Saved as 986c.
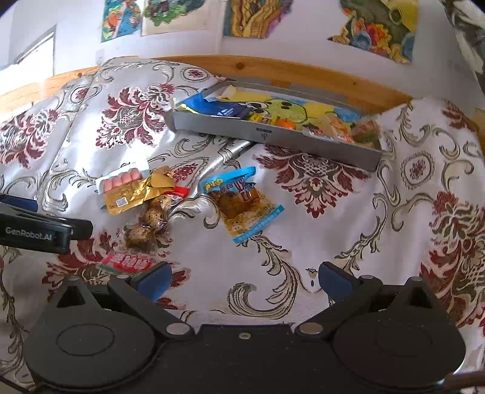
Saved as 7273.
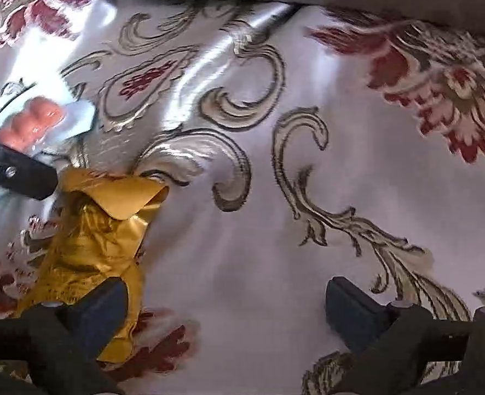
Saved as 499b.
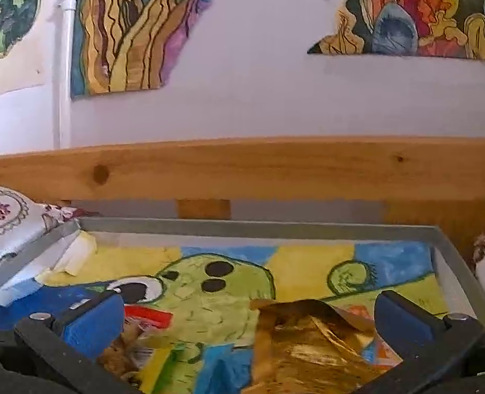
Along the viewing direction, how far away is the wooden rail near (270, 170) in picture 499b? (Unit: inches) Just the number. 13.3
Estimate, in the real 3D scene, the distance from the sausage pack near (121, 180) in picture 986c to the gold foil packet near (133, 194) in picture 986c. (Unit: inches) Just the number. 2.1
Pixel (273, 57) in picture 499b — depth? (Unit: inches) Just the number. 15.4
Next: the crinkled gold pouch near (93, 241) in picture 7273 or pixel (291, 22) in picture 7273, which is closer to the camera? crinkled gold pouch near (93, 241) in picture 7273
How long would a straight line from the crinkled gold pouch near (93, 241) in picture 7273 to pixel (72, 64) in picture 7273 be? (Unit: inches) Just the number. 7.3
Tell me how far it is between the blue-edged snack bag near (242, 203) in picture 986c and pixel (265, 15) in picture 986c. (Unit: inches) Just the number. 21.7
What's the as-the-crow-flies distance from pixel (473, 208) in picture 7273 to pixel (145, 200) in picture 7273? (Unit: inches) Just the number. 6.1
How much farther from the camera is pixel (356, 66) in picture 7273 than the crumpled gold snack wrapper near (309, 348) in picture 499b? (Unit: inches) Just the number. 3.1
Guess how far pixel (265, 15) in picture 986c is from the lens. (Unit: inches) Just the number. 17.7
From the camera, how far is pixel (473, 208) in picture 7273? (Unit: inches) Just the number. 7.0
